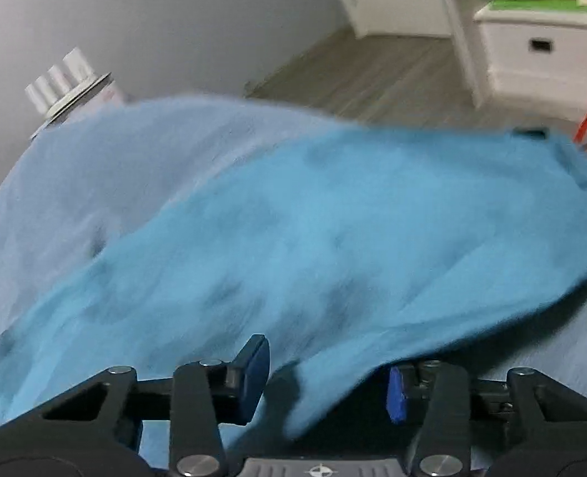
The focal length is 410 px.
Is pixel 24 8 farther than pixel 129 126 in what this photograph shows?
Yes

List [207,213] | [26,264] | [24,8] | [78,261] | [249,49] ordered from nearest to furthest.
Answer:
[207,213], [78,261], [26,264], [24,8], [249,49]

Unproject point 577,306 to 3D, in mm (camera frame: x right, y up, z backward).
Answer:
(118, -28, -143)

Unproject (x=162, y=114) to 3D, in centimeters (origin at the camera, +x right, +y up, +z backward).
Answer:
(-15.8, 14.8, -46.6)

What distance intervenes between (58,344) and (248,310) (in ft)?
0.65

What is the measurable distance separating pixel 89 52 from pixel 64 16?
228 mm

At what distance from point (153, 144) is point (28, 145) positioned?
1.59 m

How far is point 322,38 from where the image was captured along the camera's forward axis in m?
2.33

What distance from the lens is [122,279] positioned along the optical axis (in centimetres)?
31.9

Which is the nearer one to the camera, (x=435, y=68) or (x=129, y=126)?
(x=129, y=126)

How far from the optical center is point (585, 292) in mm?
145

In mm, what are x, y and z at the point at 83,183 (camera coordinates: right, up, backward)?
(-271, 71, -483)

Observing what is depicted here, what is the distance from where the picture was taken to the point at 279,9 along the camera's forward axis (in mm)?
2110

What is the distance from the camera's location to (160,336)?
0.25 meters

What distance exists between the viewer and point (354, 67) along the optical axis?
6.768 ft

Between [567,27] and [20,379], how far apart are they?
62.82 inches

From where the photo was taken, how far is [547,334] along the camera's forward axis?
0.466ft

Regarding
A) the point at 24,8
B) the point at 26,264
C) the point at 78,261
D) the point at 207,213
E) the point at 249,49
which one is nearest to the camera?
the point at 207,213

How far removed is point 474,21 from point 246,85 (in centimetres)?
127.0

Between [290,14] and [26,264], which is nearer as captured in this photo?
[26,264]

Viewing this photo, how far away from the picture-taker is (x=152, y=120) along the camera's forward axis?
0.47 meters

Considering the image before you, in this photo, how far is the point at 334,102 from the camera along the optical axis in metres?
1.86

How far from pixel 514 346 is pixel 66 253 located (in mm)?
442
